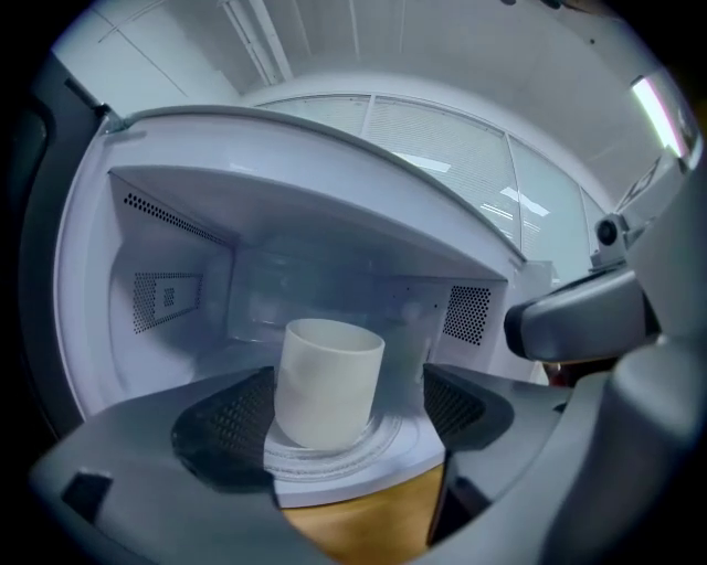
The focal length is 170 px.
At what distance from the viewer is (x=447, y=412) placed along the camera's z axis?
57 mm

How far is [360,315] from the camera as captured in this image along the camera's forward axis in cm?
36.2

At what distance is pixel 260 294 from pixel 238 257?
0.080 metres

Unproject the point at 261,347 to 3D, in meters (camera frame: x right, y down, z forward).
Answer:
(-0.173, 0.119, 0.278)

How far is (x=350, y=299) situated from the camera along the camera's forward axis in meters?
0.355

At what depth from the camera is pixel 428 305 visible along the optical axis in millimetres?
210

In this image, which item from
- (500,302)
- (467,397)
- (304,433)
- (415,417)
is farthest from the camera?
(415,417)

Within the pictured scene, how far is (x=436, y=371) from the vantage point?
0.233 ft

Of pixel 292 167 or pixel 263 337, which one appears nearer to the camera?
pixel 292 167

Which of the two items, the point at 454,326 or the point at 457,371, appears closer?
the point at 457,371

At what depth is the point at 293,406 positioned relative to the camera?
0.338 feet

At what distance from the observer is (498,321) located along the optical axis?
0.123 meters

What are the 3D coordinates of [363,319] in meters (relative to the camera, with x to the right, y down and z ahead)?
(0.022, 0.080, 0.363)

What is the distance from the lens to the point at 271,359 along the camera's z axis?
0.804 feet

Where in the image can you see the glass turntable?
[370,447]

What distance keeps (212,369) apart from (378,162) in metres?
0.282

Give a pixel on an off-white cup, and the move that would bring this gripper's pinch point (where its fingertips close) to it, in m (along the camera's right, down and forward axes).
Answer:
[328,382], offset (-0.025, 0.013, -0.008)

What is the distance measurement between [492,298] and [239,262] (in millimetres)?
375
